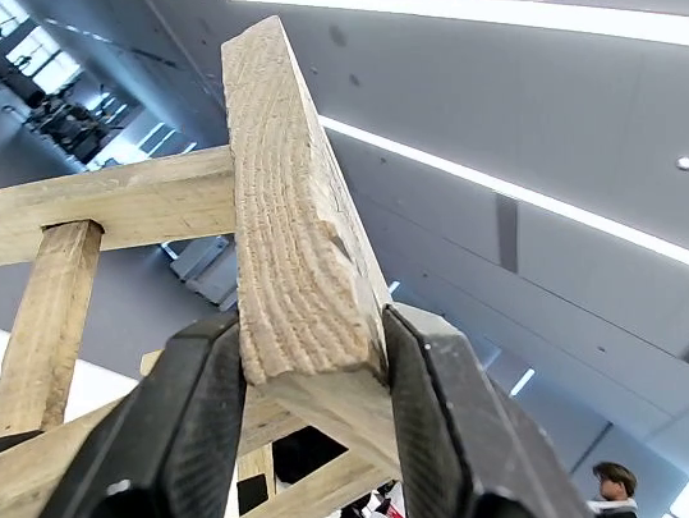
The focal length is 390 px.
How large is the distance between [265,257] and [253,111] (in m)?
0.071

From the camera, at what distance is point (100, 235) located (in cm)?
16.9

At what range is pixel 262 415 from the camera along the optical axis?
0.103 meters

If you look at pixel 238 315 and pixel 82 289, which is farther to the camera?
pixel 82 289

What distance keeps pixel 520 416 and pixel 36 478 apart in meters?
0.126

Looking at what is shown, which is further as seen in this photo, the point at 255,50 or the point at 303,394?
the point at 255,50

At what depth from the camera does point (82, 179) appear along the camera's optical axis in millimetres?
169

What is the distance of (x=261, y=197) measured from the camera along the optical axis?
11.4 cm

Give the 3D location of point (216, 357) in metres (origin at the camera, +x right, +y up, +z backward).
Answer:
(-0.024, -0.018, -0.069)

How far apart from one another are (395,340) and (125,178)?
0.467 feet

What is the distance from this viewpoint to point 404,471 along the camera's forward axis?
2.76 inches

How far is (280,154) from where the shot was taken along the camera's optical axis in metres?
0.125

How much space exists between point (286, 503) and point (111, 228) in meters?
0.144

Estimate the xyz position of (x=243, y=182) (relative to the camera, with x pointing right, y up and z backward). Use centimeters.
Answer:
(-3.1, 2.4, -12.2)

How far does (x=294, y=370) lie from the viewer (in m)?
0.078

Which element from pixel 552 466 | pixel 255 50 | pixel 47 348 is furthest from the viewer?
pixel 255 50

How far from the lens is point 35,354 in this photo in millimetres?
129

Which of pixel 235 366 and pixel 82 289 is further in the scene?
pixel 82 289

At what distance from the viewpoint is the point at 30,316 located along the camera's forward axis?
0.139 meters

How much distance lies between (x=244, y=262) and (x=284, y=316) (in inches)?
0.85

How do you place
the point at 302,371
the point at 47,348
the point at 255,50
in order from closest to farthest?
the point at 302,371 < the point at 47,348 < the point at 255,50

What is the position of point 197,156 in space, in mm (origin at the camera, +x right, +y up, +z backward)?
(-62, 42, -165)

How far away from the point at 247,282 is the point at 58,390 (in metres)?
0.087
